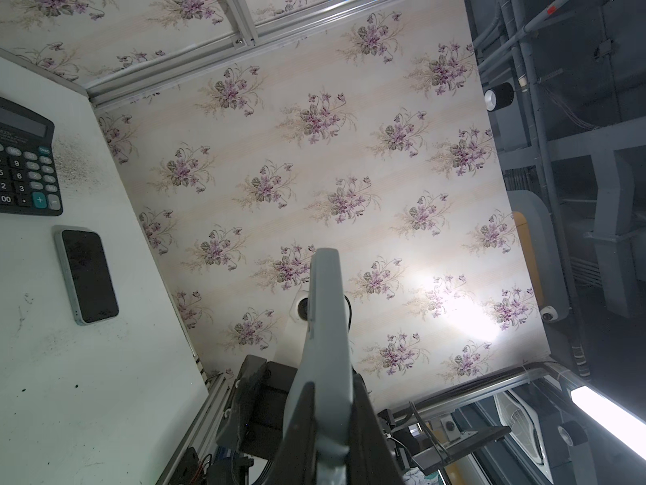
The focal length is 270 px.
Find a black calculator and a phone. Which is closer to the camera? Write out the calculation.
Black calculator: at (12, 189), depth ~ 37.5 cm
Phone: at (79, 243), depth ~ 45.5 cm
Comparison: 37.5 < 45.5
Closer: black calculator
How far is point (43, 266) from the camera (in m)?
0.400
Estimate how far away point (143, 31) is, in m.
0.558
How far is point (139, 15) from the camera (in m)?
0.521
